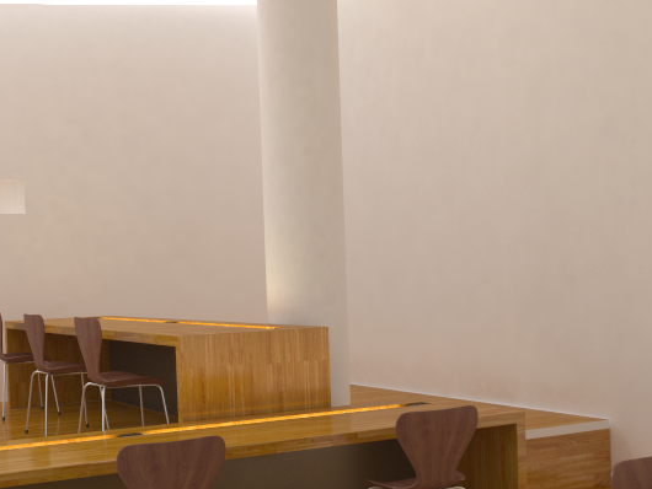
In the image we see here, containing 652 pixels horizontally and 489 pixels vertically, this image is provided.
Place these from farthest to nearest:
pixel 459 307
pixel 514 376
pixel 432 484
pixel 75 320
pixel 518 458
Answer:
pixel 459 307
pixel 514 376
pixel 75 320
pixel 518 458
pixel 432 484

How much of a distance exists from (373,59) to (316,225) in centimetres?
277

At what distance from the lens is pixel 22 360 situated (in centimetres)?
699

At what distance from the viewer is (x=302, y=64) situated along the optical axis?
565cm

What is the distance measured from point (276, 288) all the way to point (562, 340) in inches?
70.8

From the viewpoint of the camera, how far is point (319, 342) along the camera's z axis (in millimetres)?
5127

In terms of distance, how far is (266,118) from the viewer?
5.74m

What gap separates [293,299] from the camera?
563 centimetres

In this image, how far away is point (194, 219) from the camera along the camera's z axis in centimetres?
879

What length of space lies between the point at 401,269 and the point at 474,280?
2.76ft

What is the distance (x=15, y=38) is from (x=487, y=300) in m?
3.99

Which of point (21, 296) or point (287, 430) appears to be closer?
point (287, 430)

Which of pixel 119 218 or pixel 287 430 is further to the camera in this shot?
pixel 119 218

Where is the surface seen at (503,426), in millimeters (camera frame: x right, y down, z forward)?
(786, 808, 4783)

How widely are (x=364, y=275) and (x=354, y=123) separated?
1155mm

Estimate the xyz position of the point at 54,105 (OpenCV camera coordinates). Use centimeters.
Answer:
(-203, -104, 826)

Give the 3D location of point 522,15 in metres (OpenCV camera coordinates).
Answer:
(1.17, -1.37, 6.63)

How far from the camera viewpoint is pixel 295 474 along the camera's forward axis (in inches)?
196

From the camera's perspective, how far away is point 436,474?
166 inches

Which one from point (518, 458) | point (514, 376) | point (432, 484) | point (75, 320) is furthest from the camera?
point (514, 376)

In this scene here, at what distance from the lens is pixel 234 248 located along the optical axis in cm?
895

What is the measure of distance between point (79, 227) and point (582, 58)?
4.04 meters

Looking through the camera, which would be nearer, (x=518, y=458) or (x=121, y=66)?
(x=518, y=458)
